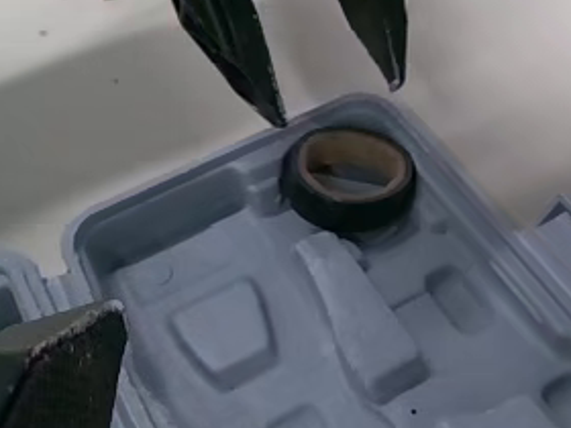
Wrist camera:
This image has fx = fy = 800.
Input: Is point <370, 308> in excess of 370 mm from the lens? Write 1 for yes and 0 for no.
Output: 0
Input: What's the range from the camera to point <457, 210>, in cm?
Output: 25.6 cm
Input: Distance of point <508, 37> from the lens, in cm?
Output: 31.6 cm
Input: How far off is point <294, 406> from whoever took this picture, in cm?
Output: 21.9 cm
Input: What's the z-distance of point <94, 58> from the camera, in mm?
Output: 332 mm
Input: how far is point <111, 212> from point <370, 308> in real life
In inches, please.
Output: 3.4 in
